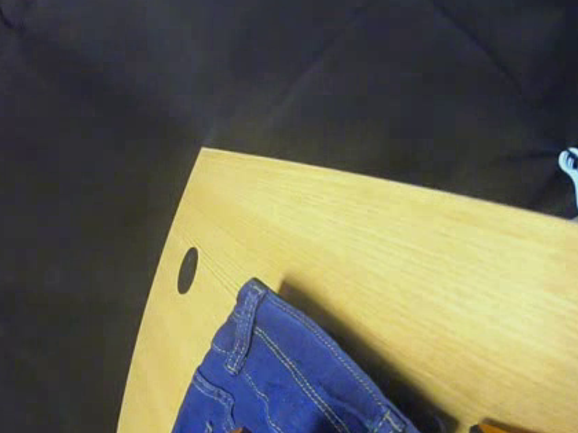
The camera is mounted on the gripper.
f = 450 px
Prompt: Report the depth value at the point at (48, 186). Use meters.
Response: 0.487 m

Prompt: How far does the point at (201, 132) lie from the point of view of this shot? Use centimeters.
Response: 58.2 cm

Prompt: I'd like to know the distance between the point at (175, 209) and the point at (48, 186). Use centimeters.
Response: 17.7 cm

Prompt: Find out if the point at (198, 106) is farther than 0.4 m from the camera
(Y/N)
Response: Y

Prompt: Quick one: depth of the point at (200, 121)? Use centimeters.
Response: 57.4 cm

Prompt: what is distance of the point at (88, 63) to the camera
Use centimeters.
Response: 47.6 cm

